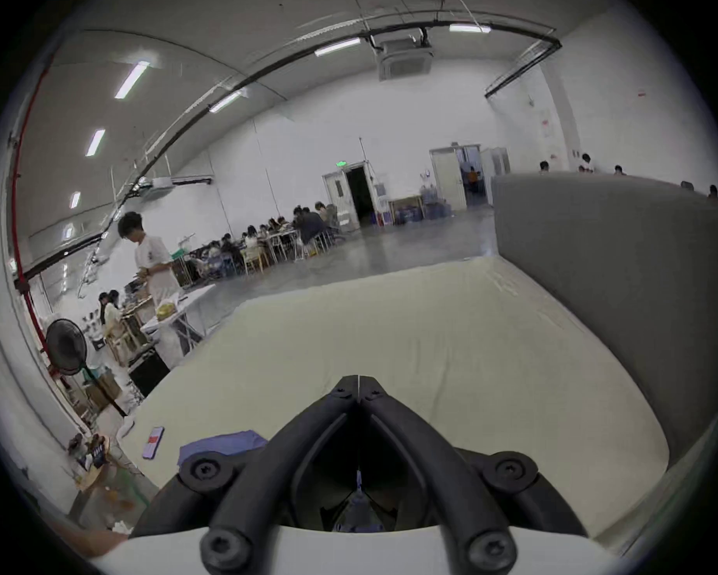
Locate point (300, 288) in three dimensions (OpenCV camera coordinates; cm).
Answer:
(-88.1, 2.0, 325.0)

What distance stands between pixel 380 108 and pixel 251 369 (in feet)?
24.884

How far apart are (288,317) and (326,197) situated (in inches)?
258.82

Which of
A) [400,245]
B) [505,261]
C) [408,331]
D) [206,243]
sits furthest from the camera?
[206,243]

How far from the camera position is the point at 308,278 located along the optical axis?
3.653 metres

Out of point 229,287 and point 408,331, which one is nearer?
point 408,331

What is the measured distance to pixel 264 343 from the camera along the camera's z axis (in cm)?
101.0

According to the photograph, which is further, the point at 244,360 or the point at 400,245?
the point at 400,245

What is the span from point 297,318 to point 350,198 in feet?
21.484

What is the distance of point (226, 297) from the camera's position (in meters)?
4.038

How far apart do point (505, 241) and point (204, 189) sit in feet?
33.224

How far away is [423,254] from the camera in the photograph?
333.8cm

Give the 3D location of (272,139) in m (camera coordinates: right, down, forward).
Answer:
(-2.974, -5.113, 6.179)

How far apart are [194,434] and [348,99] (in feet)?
26.614

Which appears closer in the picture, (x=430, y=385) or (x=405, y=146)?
(x=430, y=385)

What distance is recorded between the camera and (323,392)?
2.087 feet

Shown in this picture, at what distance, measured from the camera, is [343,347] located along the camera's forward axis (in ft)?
2.746

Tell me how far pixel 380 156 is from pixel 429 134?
1742 millimetres

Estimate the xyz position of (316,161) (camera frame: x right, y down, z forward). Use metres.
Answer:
(-1.394, -4.112, 6.420)

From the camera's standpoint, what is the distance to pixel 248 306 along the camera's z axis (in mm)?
1586

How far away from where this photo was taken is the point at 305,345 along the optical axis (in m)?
0.915

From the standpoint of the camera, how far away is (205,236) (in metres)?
7.989

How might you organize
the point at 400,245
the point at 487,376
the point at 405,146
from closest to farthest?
1. the point at 487,376
2. the point at 400,245
3. the point at 405,146
